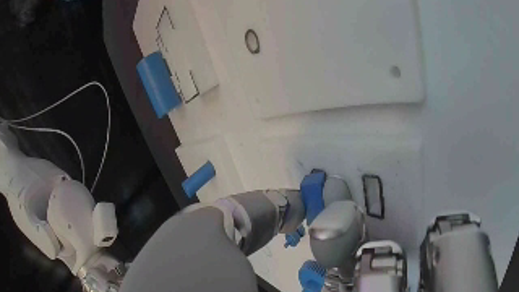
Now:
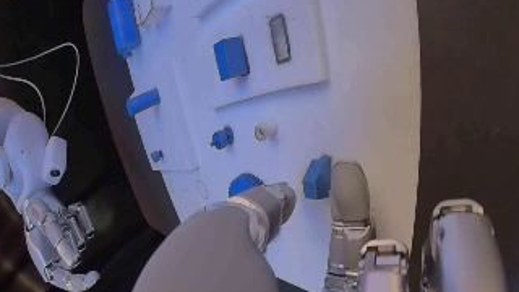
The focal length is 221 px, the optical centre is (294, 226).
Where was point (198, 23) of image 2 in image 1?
[261, 122]
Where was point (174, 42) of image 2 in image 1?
[227, 122]
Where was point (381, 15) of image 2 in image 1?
[486, 210]
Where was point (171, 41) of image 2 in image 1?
[222, 118]
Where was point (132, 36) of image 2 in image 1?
[172, 101]
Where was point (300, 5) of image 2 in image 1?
[402, 176]
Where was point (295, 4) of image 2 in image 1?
[396, 172]
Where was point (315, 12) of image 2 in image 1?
[417, 187]
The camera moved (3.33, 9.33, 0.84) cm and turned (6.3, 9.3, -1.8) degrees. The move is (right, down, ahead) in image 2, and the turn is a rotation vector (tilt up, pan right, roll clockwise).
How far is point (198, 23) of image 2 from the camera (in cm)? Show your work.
Match in image 1: (261, 122)
Lens distortion: too large to triangulate
Depth by eye ≈ 15.2 cm
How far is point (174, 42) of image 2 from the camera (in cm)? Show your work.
Match in image 1: (227, 122)
Lens distortion: too large to triangulate
Depth by eye ≈ 18.0 cm
